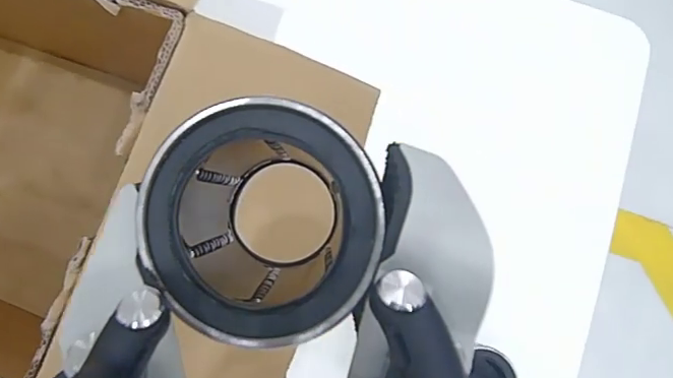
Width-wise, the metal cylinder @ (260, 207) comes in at 0.05 metres.
